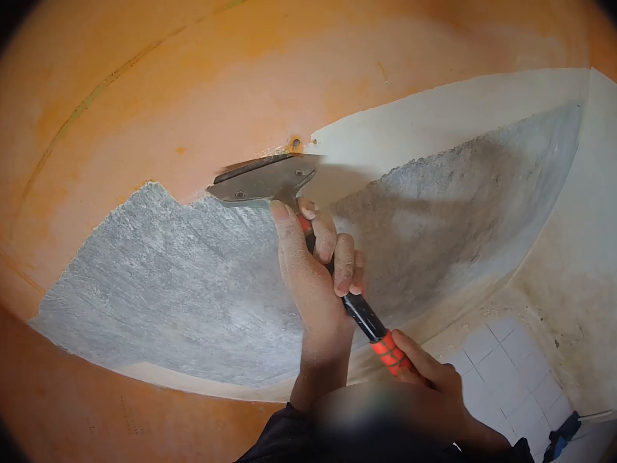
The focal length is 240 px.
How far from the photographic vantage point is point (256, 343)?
512 millimetres

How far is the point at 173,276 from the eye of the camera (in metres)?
0.293

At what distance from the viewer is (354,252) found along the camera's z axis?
0.697 ft

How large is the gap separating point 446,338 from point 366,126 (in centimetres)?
205.3

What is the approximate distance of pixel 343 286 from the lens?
0.192 metres

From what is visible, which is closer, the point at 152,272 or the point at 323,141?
the point at 323,141

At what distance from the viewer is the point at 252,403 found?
3.172ft

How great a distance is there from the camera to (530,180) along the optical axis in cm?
47.7

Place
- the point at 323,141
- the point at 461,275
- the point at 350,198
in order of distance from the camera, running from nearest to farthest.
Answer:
1. the point at 323,141
2. the point at 350,198
3. the point at 461,275

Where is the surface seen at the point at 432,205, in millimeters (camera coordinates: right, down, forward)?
(219, -47, 378)

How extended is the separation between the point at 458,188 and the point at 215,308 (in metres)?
0.488

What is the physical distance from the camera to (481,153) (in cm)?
32.5

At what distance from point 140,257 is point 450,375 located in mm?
381

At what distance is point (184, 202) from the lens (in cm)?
22.9

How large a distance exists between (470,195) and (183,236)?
20.09 inches

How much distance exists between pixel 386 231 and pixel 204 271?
29.0 centimetres

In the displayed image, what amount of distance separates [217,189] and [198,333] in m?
0.345

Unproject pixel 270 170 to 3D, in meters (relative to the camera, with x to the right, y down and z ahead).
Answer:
(-0.037, -0.058, 0.222)

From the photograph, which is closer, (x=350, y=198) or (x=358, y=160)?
(x=358, y=160)

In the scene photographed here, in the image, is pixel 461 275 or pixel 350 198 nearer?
pixel 350 198

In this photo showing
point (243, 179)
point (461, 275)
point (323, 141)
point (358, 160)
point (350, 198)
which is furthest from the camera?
point (461, 275)

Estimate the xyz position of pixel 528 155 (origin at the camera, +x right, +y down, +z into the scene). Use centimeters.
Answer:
(56.1, -20.3, 38.8)

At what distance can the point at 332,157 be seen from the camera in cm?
25.5
